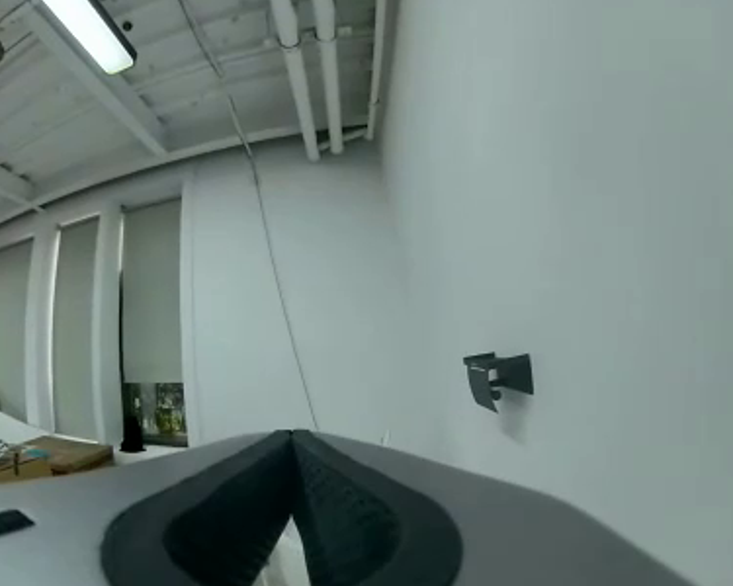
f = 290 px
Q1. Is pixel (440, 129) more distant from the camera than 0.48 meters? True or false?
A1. true

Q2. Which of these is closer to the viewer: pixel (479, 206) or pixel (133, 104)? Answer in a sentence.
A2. Between pixel (479, 206) and pixel (133, 104), the one more in the foreground is pixel (479, 206).

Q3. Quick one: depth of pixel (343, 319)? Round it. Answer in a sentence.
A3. The scene depth at pixel (343, 319) is 1.9 meters.

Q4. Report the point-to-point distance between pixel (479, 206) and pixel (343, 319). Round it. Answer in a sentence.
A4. In the real scene, pixel (479, 206) and pixel (343, 319) are separated by 1.2 meters, point to point.

